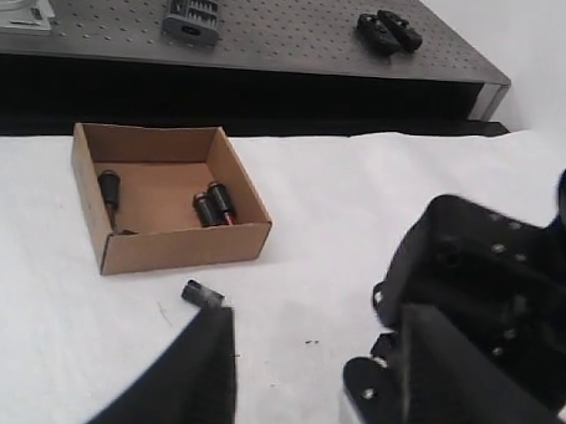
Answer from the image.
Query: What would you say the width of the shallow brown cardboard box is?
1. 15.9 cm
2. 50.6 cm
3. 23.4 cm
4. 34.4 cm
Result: 1
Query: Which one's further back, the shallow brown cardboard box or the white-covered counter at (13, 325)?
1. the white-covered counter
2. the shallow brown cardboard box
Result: 2
